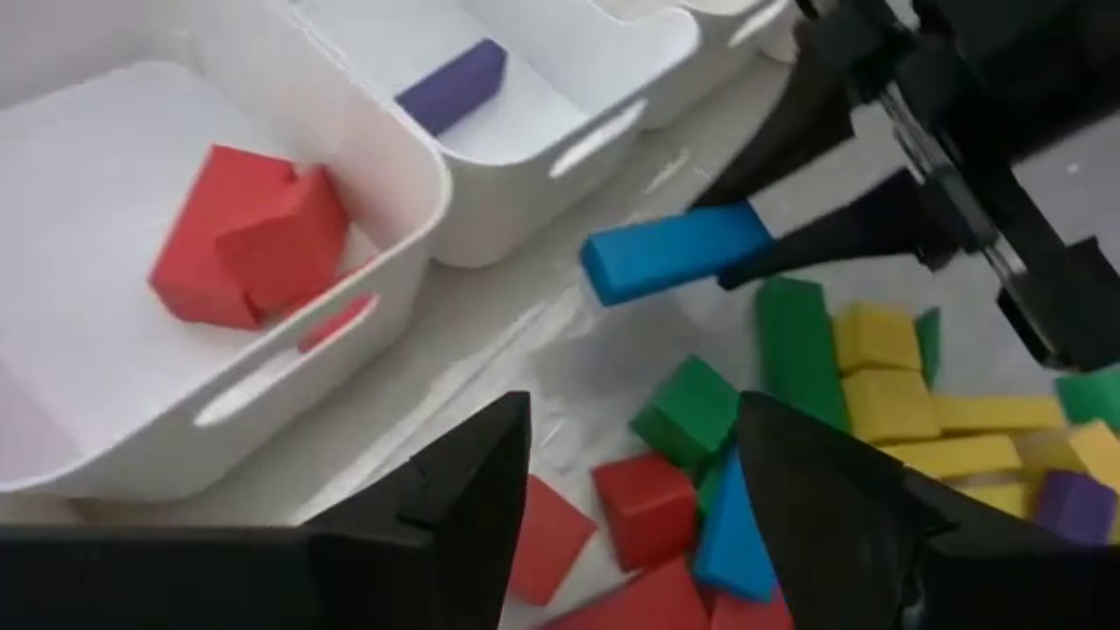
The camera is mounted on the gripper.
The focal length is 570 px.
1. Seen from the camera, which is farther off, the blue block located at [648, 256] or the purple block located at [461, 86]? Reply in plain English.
As for the blue block located at [648, 256] and the purple block located at [461, 86], the farther away is the purple block.
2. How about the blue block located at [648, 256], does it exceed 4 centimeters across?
nope
